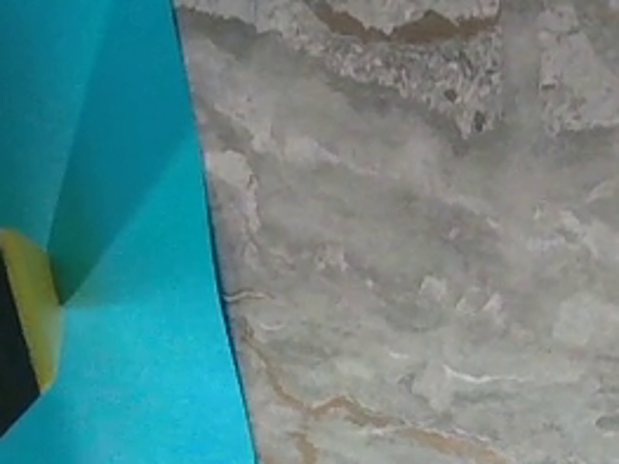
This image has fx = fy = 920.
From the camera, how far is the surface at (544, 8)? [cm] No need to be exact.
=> 14 cm
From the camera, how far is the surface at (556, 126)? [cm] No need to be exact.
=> 14 cm
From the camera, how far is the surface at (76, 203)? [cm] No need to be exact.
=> 22 cm
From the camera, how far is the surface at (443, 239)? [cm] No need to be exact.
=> 16 cm
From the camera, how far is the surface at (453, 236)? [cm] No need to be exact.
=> 16 cm
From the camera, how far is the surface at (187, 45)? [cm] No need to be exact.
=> 19 cm
